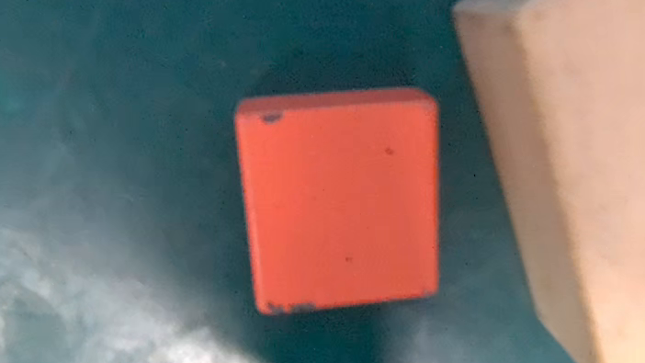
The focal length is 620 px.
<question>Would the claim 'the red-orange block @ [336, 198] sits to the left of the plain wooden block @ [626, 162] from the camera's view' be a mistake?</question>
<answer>no</answer>
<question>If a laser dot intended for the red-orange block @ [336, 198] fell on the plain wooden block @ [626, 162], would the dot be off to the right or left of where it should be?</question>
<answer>right</answer>
